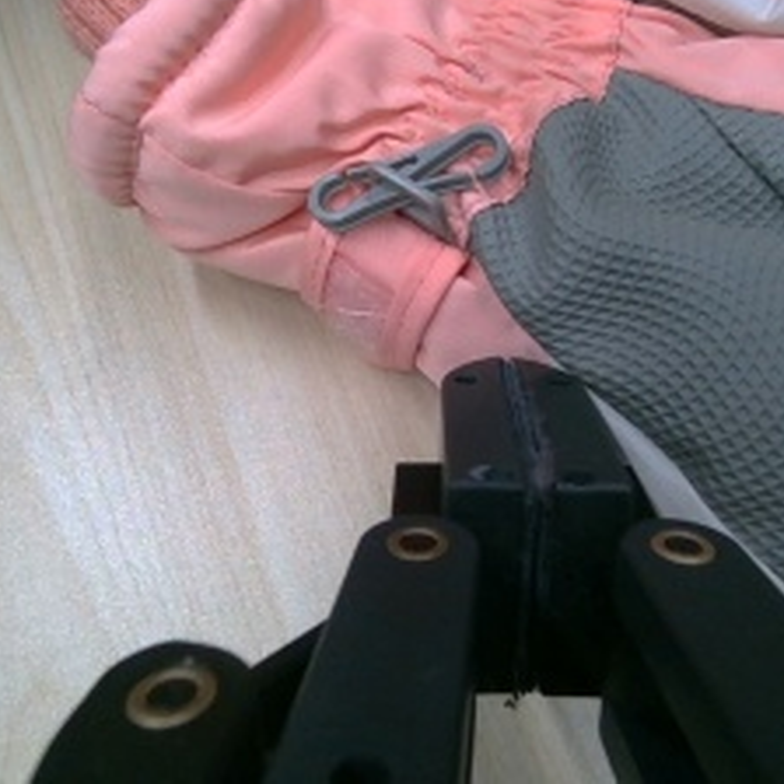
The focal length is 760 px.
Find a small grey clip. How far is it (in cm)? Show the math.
Position in the image: (407, 180)
Opposite edges: (330, 229), (505, 167)
Apparent span = √((505 − 330)² + (229 − 167)²) = 186 px
Real span ≈ 2.4 cm
Depth = focal length × real span ÷ apparent span = 760 × 2.4 ÷ 186 = 9.8 cm
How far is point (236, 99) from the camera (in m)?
0.102
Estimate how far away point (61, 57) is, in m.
0.173
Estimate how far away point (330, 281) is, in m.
0.110
